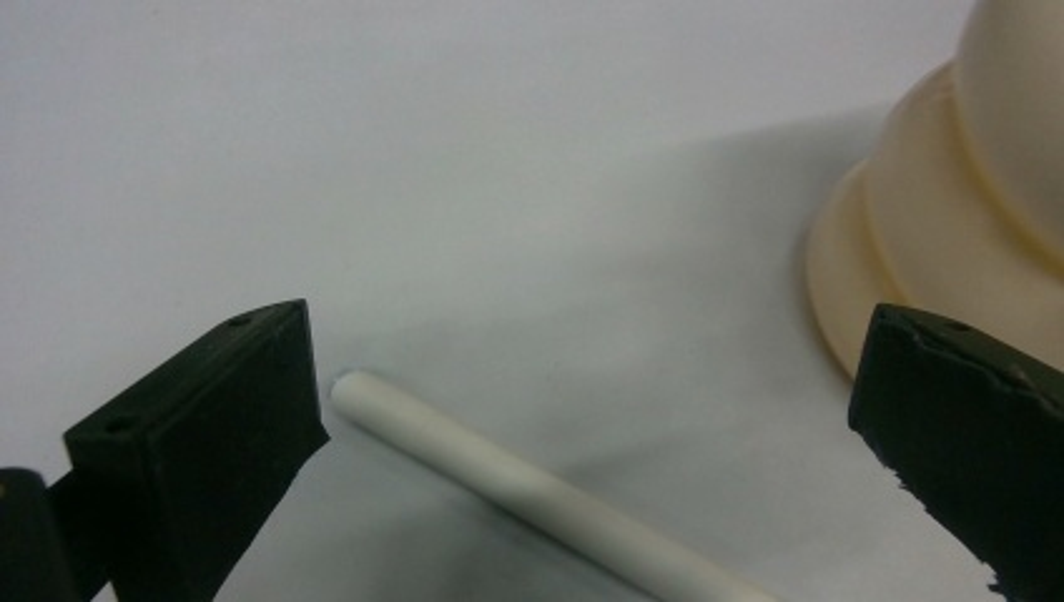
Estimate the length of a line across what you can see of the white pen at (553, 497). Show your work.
True size ≈ 1.3 cm
Edges: (537, 527), (563, 479)
Size in pixels = √((563 − 537)² + (527 − 479)²) = 55 px
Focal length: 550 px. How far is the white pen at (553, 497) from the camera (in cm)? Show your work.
Distance from the camera = focal length × true size ÷ size in pixels = 550 × 1.3 ÷ 55 = 13.0 cm
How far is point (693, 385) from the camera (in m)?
0.154
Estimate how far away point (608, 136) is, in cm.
19.8
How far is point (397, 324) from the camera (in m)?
0.162
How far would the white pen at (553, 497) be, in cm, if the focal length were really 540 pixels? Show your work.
Distance from the camera = focal length × true size ÷ size in pixels = 540 × 1.3 ÷ 55 = 12.8 cm
